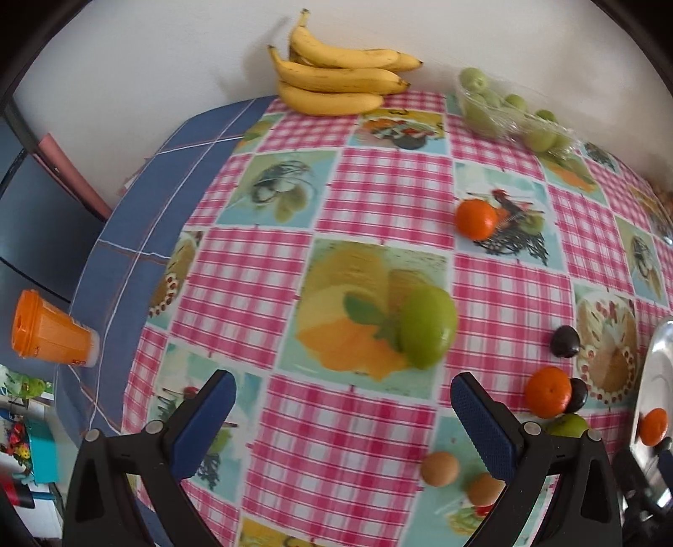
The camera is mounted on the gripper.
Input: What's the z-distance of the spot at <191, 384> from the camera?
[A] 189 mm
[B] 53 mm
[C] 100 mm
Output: A
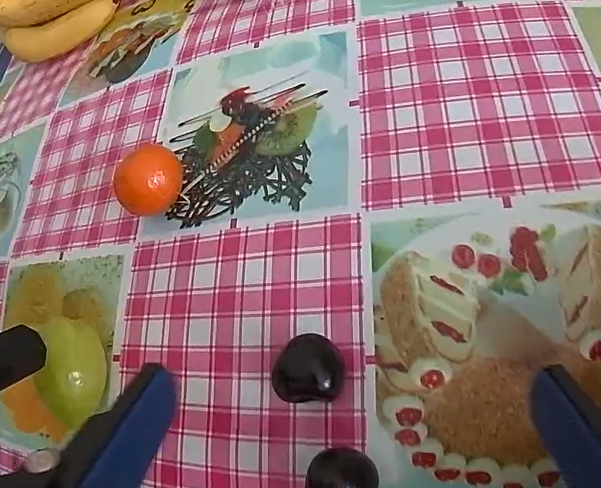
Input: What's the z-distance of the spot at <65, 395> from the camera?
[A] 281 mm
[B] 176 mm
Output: B
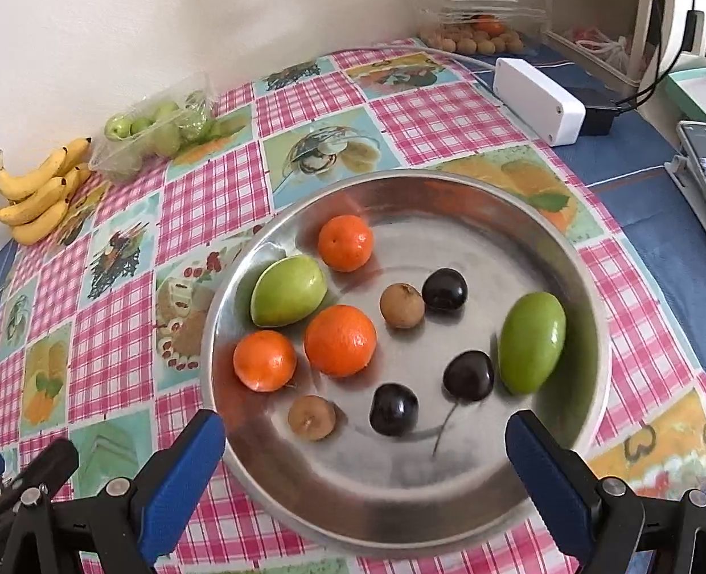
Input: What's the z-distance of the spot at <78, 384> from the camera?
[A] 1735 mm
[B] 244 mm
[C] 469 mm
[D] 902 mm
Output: B
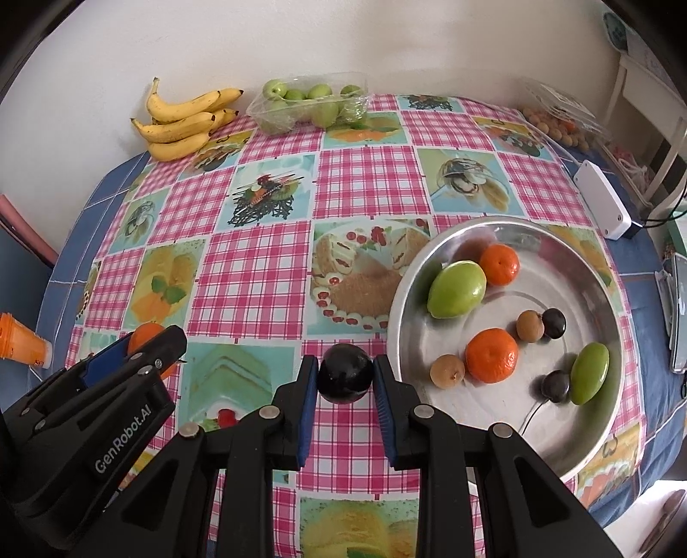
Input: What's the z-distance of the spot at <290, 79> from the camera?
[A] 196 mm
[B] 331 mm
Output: B
